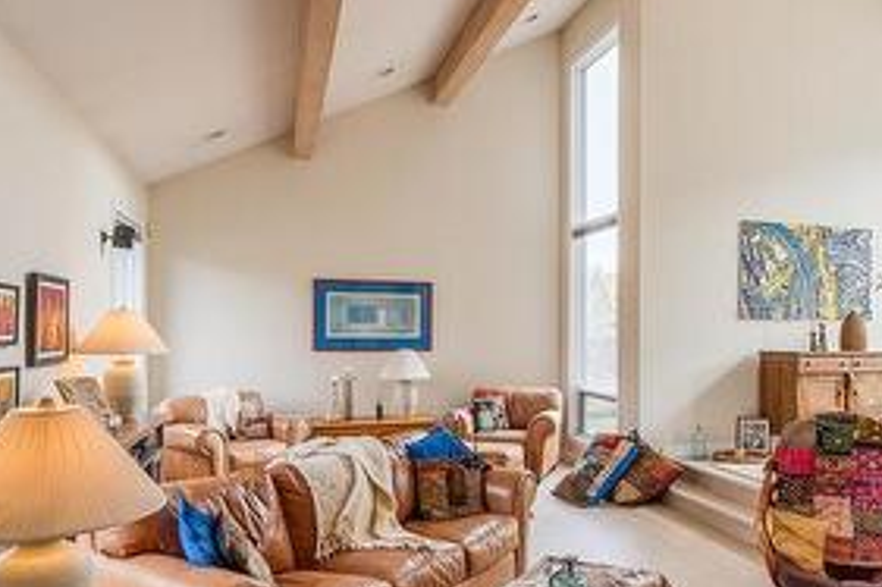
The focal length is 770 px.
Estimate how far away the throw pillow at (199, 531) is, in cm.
262.9
